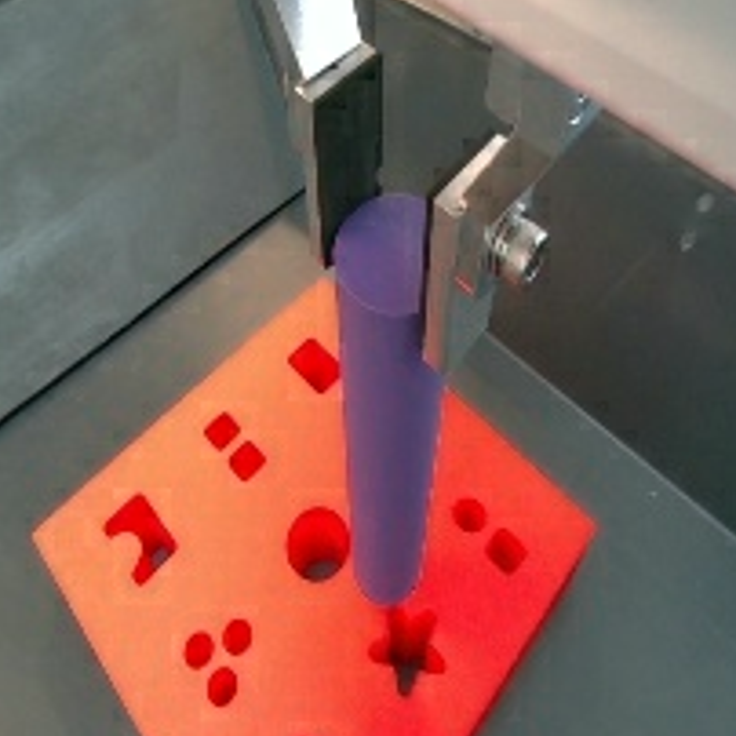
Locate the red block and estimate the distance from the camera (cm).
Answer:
(165, 610), 29.2 centimetres
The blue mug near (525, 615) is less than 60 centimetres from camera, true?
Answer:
No blue mug in view, so I can't say.
